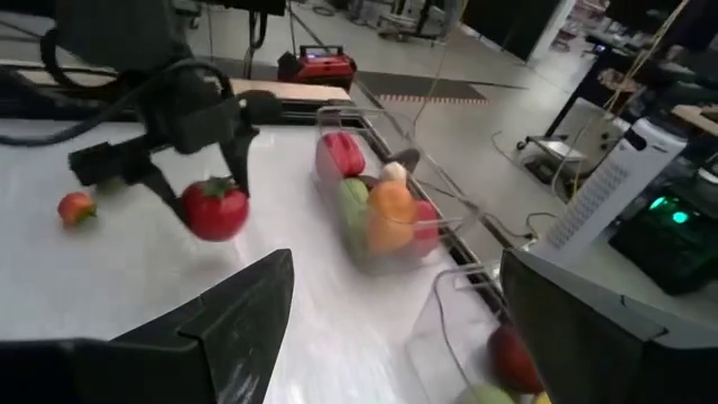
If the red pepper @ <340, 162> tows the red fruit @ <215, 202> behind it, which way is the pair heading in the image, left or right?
right
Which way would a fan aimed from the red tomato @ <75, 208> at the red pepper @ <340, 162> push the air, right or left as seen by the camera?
right
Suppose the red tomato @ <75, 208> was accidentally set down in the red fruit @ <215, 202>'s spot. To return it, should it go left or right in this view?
left
